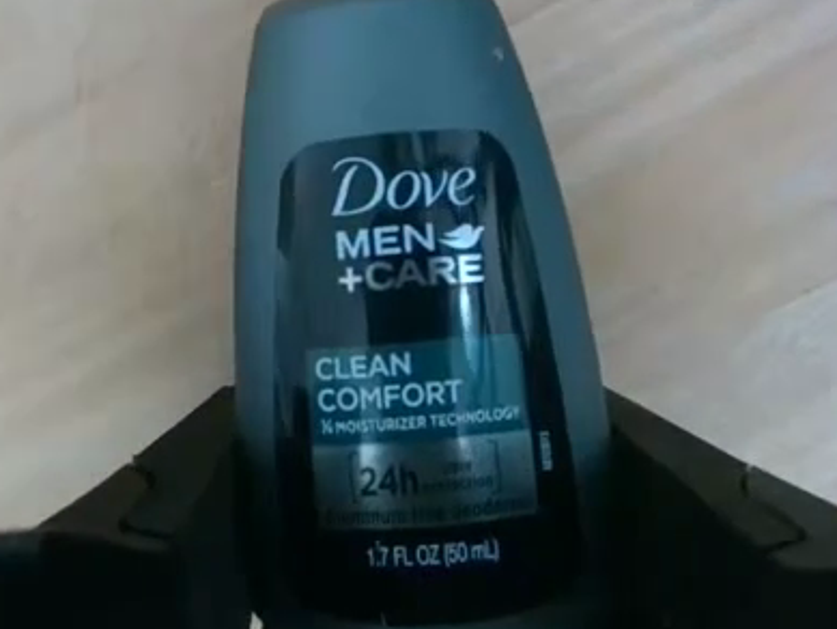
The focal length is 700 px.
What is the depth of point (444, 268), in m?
0.072
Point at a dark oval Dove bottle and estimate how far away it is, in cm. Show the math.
Location: (422, 406)
Edges: (236, 319), (587, 316)
Apparent size = sqrt((587 - 236)^2 + (319 - 316)^2) = 351 px
Actual size: about 3.9 cm
Distance from the camera = focal length * actual size / apparent size = 700 * 3.9 / 351 = 7.8 cm
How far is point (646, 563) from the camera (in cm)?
8.2
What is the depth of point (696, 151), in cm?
8.9
